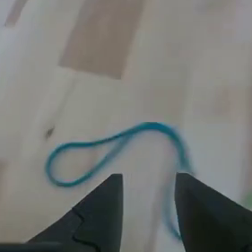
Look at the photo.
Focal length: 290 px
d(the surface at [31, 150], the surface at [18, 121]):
23 millimeters
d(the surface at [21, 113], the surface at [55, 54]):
51 millimeters
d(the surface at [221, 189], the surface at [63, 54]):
140 millimeters
